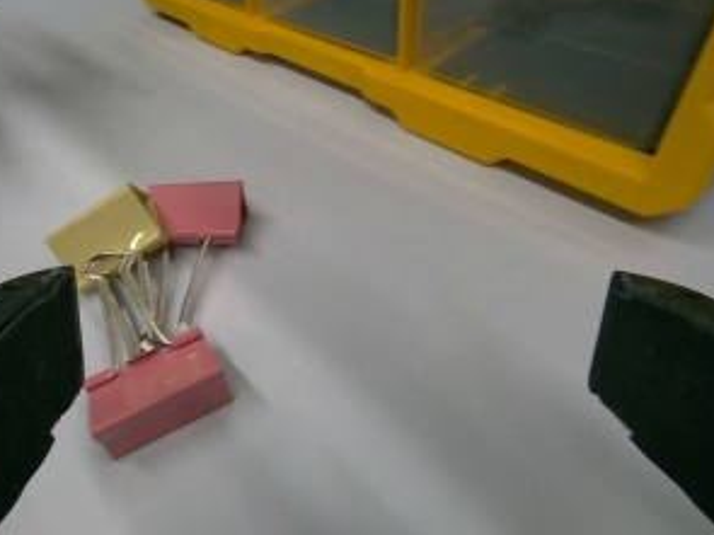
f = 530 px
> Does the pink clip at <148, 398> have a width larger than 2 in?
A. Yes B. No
B
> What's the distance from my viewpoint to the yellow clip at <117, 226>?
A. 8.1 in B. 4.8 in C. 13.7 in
A
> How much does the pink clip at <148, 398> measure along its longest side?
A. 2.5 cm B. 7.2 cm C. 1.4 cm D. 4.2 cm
D
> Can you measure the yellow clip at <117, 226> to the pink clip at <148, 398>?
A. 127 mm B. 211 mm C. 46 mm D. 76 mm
D
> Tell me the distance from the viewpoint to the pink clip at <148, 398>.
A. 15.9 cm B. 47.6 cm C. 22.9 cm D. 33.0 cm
A
